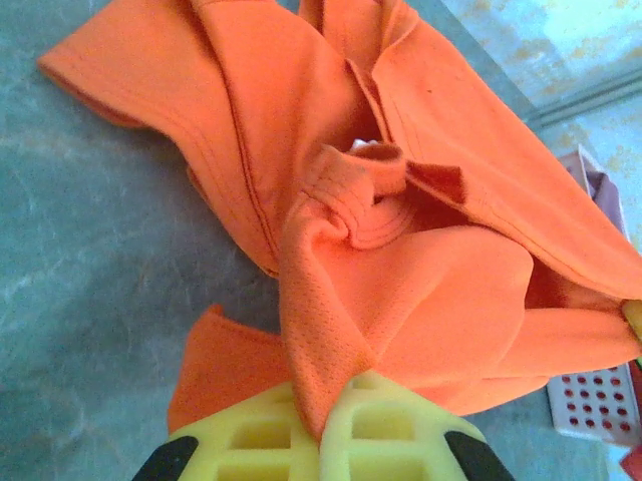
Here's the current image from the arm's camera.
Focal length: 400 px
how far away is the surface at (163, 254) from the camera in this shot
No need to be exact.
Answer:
17 cm
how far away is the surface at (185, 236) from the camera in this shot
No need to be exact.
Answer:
17 cm
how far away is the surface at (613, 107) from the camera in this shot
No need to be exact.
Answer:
69 cm
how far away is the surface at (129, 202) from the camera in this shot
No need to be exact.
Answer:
16 cm
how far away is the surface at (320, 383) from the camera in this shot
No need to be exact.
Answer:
8 cm
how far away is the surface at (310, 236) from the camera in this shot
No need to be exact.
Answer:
9 cm
